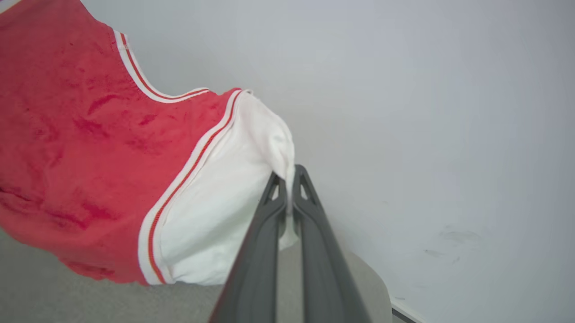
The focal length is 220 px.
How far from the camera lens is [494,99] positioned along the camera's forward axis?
35.5 cm

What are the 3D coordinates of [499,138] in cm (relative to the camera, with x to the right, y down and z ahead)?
(39.2, -3.8, 38.6)

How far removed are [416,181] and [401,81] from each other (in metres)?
0.231

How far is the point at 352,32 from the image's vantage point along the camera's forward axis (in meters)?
0.368

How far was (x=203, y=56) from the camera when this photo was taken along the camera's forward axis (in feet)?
1.572

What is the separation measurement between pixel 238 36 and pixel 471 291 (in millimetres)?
943

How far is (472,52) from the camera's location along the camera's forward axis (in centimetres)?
33.0

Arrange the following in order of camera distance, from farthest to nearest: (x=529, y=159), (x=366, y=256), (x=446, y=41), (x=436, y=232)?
(x=366, y=256)
(x=436, y=232)
(x=529, y=159)
(x=446, y=41)

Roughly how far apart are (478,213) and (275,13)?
0.607m

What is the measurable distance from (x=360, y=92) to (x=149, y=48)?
49.5 centimetres

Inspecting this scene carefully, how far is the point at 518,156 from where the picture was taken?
391 millimetres

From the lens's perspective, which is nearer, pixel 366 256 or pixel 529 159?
pixel 529 159

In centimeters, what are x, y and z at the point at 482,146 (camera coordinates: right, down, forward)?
(37.3, -2.4, 40.4)

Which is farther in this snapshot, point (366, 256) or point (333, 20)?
point (366, 256)

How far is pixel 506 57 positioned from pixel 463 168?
0.702 feet

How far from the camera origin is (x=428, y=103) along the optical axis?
39.2 cm

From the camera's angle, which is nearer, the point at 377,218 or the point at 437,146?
the point at 437,146

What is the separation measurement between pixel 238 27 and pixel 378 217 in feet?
1.833

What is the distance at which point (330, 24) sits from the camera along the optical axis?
37.3 cm

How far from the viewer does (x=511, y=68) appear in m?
0.323

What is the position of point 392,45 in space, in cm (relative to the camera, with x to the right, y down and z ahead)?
(17.8, -19.1, 36.2)

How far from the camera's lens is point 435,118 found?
1.321ft

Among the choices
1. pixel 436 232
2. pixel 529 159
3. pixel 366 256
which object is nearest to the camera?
pixel 529 159
